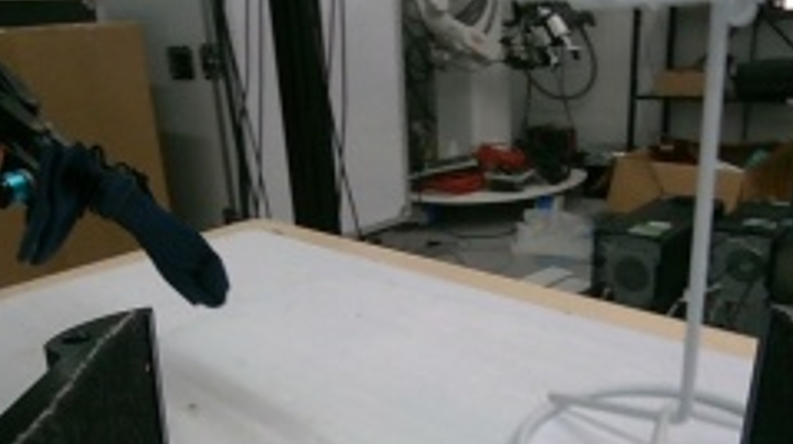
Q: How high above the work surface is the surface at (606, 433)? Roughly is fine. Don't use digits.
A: zero millimetres
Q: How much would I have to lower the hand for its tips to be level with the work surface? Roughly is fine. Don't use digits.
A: one hundred fifty-four millimetres
